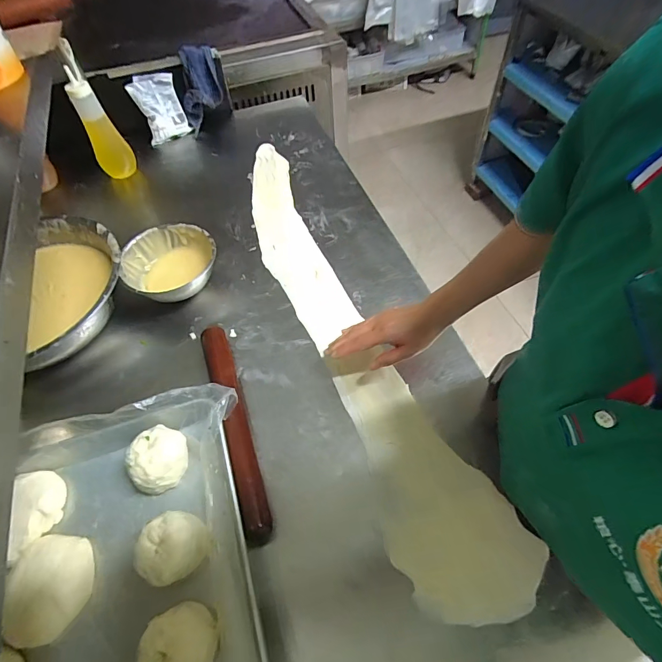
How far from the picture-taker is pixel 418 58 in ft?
7.844

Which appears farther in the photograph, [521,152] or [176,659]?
[521,152]

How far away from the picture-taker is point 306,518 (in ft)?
1.674

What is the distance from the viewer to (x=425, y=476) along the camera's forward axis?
0.523 metres

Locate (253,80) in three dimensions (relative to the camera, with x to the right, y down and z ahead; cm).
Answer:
(-21.9, -70.4, 110.9)

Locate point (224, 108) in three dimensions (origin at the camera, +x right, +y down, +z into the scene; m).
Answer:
(-0.275, -0.576, 1.023)

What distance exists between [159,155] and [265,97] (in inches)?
14.32

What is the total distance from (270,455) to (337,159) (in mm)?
694

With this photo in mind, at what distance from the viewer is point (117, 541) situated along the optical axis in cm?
50.0

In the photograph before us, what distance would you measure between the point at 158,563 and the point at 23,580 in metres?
0.157

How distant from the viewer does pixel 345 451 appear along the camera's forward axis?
1.808ft

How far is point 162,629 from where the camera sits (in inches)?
16.07

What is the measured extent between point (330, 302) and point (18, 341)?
0.444 m

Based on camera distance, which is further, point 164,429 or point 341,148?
point 341,148

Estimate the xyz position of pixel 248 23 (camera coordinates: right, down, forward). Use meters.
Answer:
(-0.245, -0.911, 1.167)

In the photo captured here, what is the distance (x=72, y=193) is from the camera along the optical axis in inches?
36.99

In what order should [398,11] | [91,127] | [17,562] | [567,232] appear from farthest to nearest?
[398,11], [91,127], [17,562], [567,232]

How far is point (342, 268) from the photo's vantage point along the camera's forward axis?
0.746 m

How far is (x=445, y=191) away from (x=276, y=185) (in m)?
1.441

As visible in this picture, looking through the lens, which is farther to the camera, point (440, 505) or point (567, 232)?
point (440, 505)

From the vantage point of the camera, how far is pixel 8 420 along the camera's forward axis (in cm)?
32.3

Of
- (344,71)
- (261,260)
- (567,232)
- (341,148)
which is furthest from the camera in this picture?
(341,148)

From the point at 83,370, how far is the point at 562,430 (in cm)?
72.7
